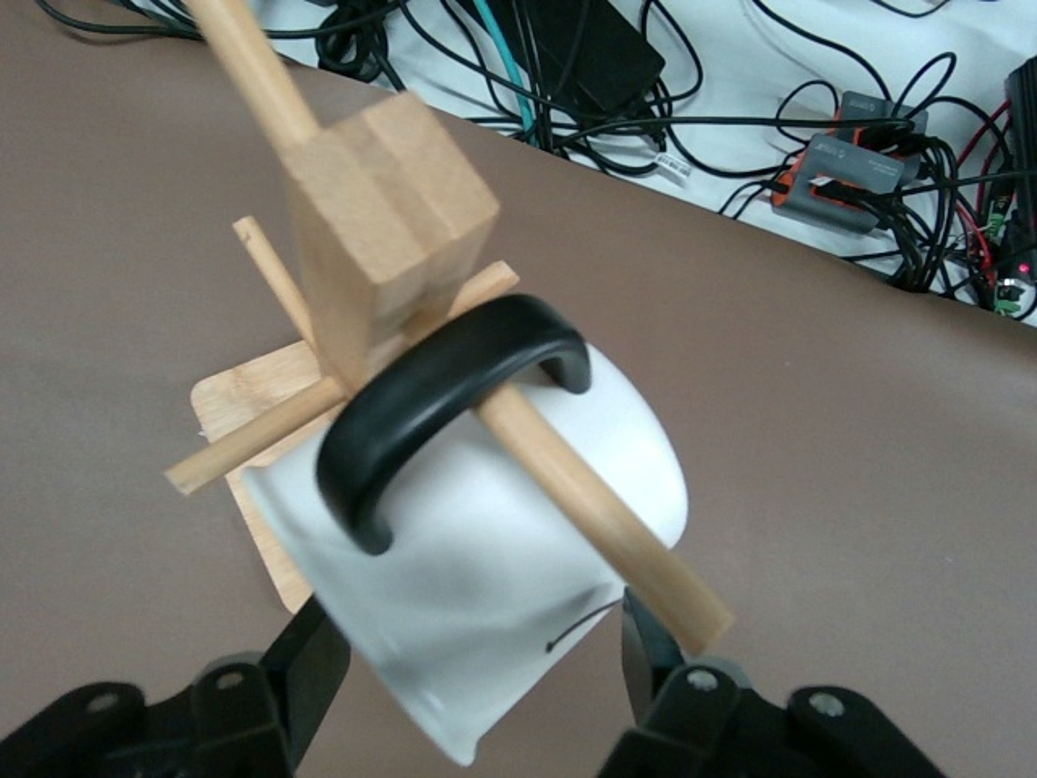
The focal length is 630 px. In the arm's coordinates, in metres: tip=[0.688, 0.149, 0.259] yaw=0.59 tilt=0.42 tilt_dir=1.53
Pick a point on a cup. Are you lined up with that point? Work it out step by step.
Cup: pixel (485, 568)
Spot straight below the gripper: (484, 633)
Error right in the picture ~ -0.006 m
Error up in the picture ~ 0.017 m
Picture right, in the arm's axes = (cos(yaw), sin(yaw)) = (cos(0.59), sin(0.59)) = (0.831, 0.556)
Picture up, in the arm's axes = (-sin(yaw), cos(yaw)) = (-0.556, 0.831)
Move = error right * picture right + error up * picture up = -0.006 * (0.831, 0.556) + 0.017 * (-0.556, 0.831) = (-0.014, 0.011) m
New position = tip + move = (0.688, 0.149) + (-0.014, 0.011) = (0.674, 0.160) m
Distance to move = sqrt((-0.014)**2 + 0.011**2) = 0.018 m
Lined up (within 0.02 m)? 0.018 < 0.02, so yes
